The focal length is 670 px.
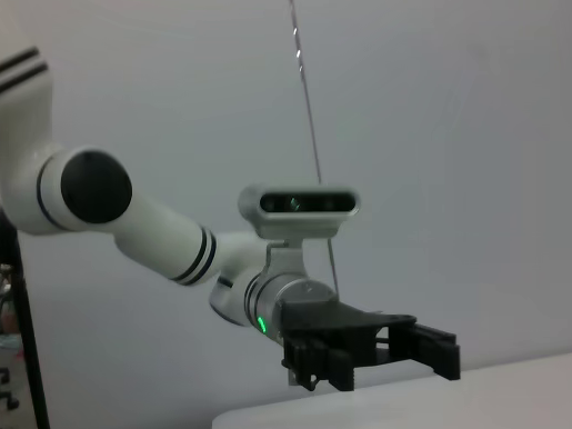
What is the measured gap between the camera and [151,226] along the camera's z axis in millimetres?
568

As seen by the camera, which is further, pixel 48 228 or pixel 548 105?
pixel 548 105

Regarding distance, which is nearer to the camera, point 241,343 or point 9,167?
point 9,167

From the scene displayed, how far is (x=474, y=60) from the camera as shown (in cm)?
90.2

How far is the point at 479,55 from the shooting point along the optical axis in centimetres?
90.2

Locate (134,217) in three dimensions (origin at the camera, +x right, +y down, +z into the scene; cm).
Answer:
(-12.5, 0.2, 55.6)

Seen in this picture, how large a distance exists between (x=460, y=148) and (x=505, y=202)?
0.314 ft

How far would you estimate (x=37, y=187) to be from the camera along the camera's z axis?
0.520 metres

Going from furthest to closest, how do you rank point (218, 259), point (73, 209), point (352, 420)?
point (352, 420) → point (218, 259) → point (73, 209)

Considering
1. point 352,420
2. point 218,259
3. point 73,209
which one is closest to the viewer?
point 73,209

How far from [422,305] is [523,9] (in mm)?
417

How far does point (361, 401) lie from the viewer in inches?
34.35

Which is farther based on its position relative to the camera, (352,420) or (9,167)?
(352,420)

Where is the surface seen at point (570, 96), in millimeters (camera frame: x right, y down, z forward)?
(381, -159, 914)

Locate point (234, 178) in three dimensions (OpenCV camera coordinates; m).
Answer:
(-0.067, -0.048, 0.881)

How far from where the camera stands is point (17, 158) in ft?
1.712

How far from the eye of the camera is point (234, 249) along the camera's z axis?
61.9 centimetres

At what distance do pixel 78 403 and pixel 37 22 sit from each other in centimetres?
49.0

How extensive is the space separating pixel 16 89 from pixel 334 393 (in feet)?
1.937

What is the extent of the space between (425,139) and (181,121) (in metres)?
0.325

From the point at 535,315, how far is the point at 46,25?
74.7 centimetres

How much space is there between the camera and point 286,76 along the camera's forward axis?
881 mm

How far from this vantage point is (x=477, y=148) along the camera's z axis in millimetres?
907
